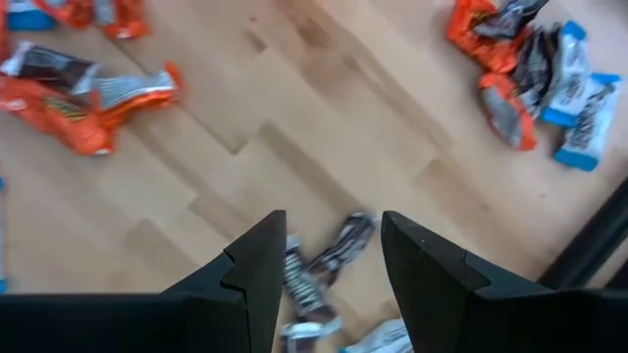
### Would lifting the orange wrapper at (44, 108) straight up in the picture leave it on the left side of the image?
Yes

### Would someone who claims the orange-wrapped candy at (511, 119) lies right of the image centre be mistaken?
No

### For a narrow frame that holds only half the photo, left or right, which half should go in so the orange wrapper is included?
Left

